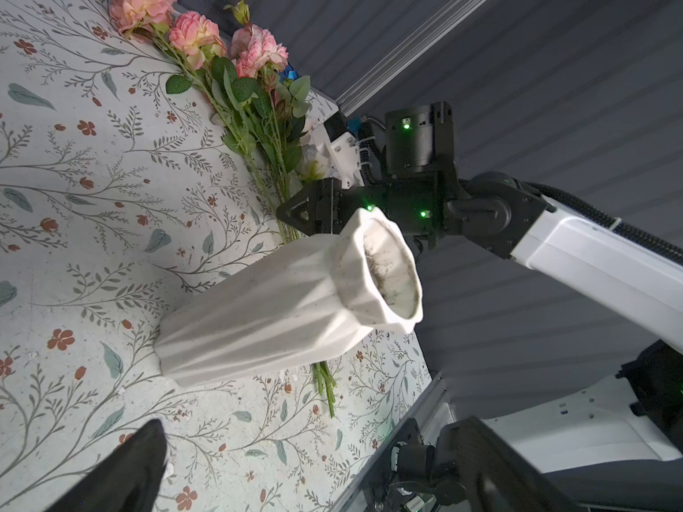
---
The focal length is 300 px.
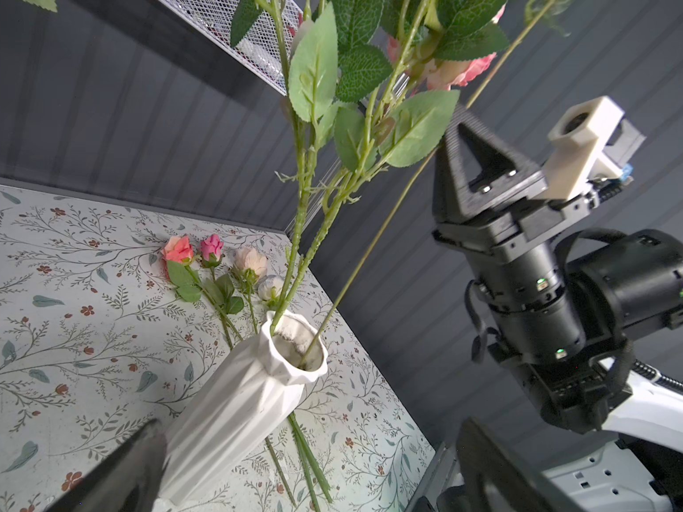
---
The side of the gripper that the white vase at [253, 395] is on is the left.
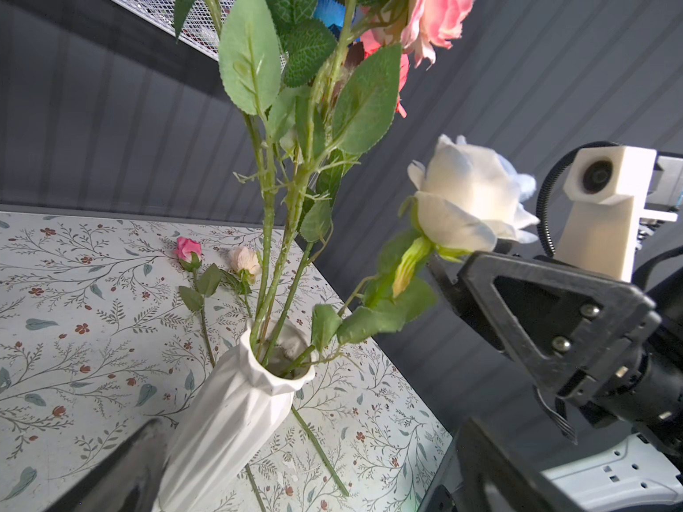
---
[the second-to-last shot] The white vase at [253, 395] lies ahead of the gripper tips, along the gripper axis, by 0.117 m.
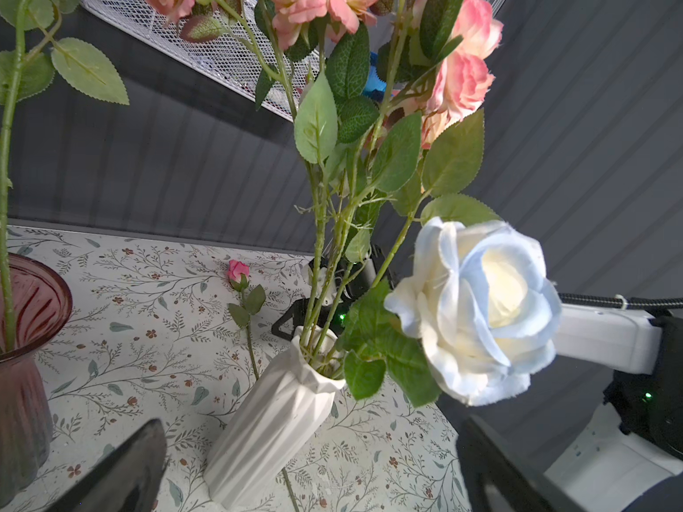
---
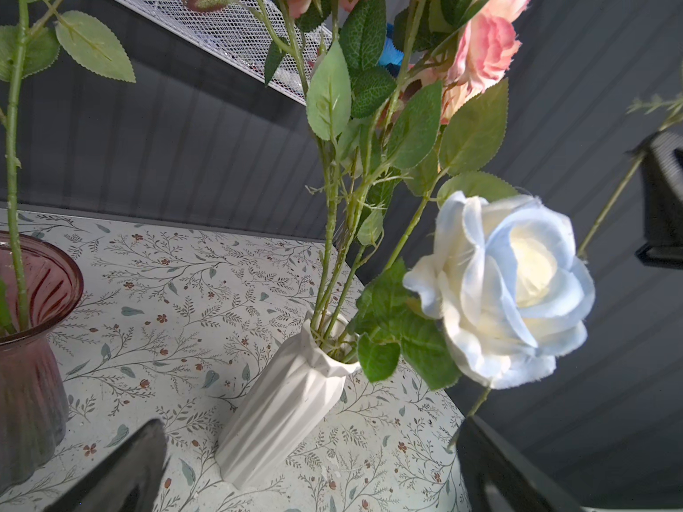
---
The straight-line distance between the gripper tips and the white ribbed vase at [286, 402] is 0.210 m.
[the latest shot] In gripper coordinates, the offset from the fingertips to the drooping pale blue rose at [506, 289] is 0.075 m to the right, 0.030 m up and 0.034 m forward.
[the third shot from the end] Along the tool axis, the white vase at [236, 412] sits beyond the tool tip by 0.105 m.
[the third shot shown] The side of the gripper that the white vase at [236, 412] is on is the left.
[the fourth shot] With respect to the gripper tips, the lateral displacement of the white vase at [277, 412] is 0.030 m to the left.
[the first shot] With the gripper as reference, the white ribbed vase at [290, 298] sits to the left.
